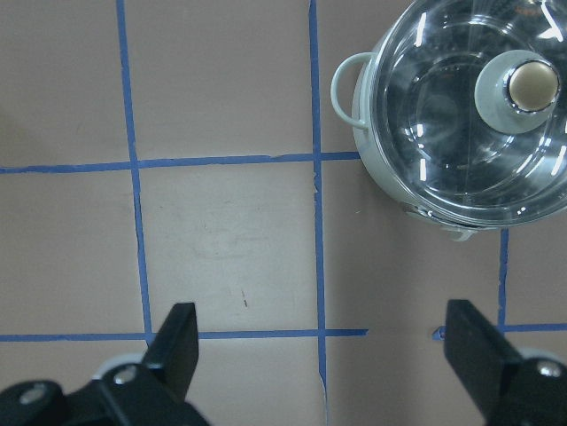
When pixel x=285, y=383 and pixel x=57, y=400 are compared by camera distance, the farther is pixel x=285, y=383.
From the viewpoint of this photo, pixel x=34, y=286 is 56 centimeters away.
The actual distance between pixel x=436, y=371 and pixel x=57, y=400 is close to 56 centimeters.
Pixel x=330, y=400 sits 57 centimeters from the camera.
Ranking pixel x=502, y=72 and pixel x=436, y=371 by depth, the farther comes out as pixel x=436, y=371.
Judging by eye, pixel x=13, y=110 is 53 centimeters from the camera.
